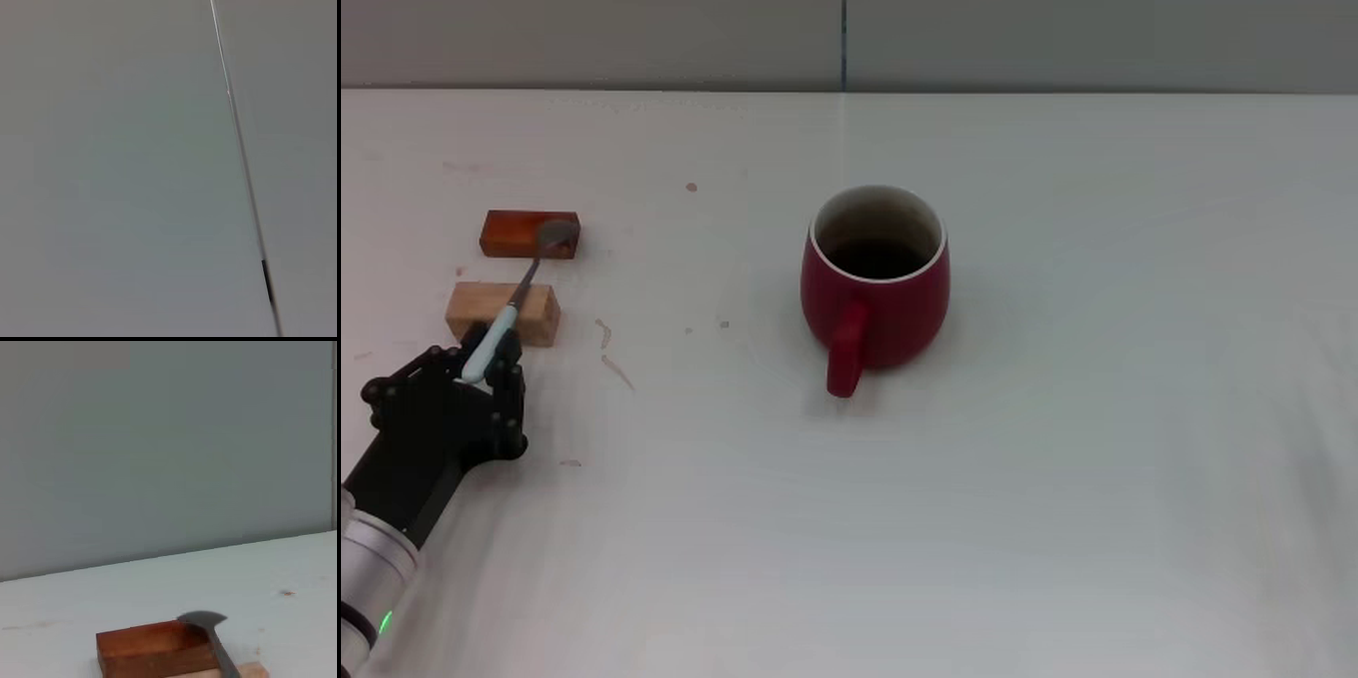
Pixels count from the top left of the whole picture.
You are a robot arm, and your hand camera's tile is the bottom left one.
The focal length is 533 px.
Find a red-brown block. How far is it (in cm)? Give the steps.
Location: (155, 650)
Opposite edges: (99, 660), (209, 642)
Size in pixels = √((209 − 99)² + (660 − 642)²) = 111 px
Real size ≈ 5.9 cm
Distance = focal length × real size ÷ size in pixels = 533 × 5.9 ÷ 111 = 28.3 cm
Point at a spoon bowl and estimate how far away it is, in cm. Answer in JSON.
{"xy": [204, 618], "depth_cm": 32.2}
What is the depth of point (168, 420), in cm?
42.8
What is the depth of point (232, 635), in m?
0.313
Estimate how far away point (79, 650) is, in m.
0.313
